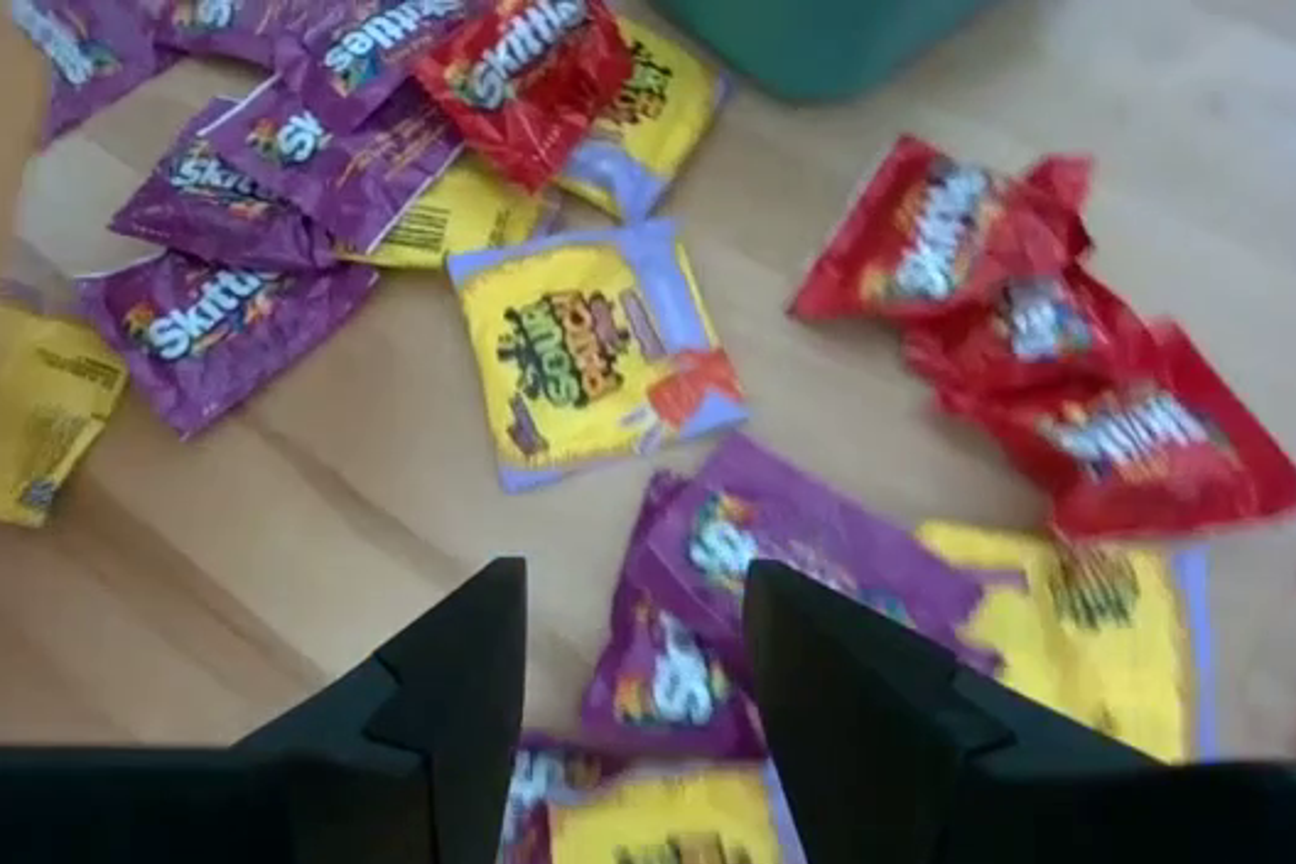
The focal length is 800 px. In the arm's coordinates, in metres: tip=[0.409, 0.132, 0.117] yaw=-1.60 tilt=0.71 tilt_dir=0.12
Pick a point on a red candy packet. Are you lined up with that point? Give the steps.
Red candy packet: pixel (1154, 457)
Spot straight below the gripper: (652, 654)
Error right in the picture ≈ 0.141 m
Error up in the picture ≈ 0.052 m
Picture right, in the arm's axes = (cos(yaw), sin(yaw)) = (cos(-1.60), sin(-1.60)) = (-0.029, -1.000)
Picture up, in the arm's axes = (-sin(yaw), cos(yaw)) = (1.000, -0.029)
Move = error right × picture right + error up × picture up = 0.141 × (-0.029, -1.000) + 0.052 × (1.000, -0.029) = (0.048, -0.143) m
Target = tip + move = (0.409, 0.132) + (0.048, -0.143) = (0.457, -0.011) m
Length of the move = √(0.048² + (-0.143)²) = 0.151 m
Lined up (within 0.02 m)? 0.151 ≥ 0.02, so no
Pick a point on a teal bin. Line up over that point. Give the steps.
Teal bin: pixel (816, 50)
Spot straight below the gripper: (652, 654)
Error right in the picture ≈ 0.062 m
Error up in the picture ≈ 0.197 m
Picture right, in the arm's axes = (cos(yaw), sin(yaw)) = (cos(-1.60), sin(-1.60)) = (-0.029, -1.000)
Picture up, in the arm's axes = (-sin(yaw), cos(yaw)) = (1.000, -0.029)
Move = error right × picture right + error up × picture up = 0.062 × (-0.029, -1.000) + 0.197 × (1.000, -0.029) = (0.195, -0.068) m
Target = tip + move = (0.409, 0.132) + (0.195, -0.068) = (0.604, 0.064) m
Length of the move = √(0.195² + (-0.068)²) = 0.207 m
Lined up to begin with (within 0.02 m)? 0.207 ≥ 0.02, so no
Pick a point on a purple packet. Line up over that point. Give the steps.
Purple packet: pixel (209, 327)
Spot straight below the gripper: (652, 654)
Error right in the picture ≈ -0.141 m
Error up in the picture ≈ 0.106 m
Picture right, in the arm's axes = (cos(yaw), sin(yaw)) = (cos(-1.60), sin(-1.60)) = (-0.029, -1.000)
Picture up, in the arm's axes = (-sin(yaw), cos(yaw)) = (1.000, -0.029)
Move = error right × picture right + error up × picture up = -0.141 × (-0.029, -1.000) + 0.106 × (1.000, -0.029) = (0.110, 0.138) m
Target = tip + move = (0.409, 0.132) + (0.110, 0.138) = (0.519, 0.270) m
Length of the move = √(0.110² + 0.138²) = 0.176 m
Lined up to begin with (within 0.02 m)? 0.176 ≥ 0.02, so no
